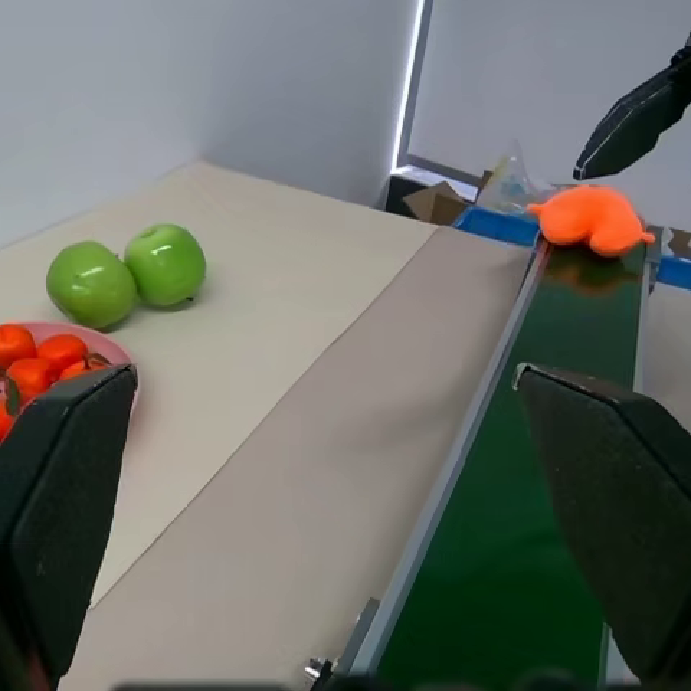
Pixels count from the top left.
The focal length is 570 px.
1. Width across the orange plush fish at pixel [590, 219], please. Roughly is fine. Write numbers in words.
Eight centimetres
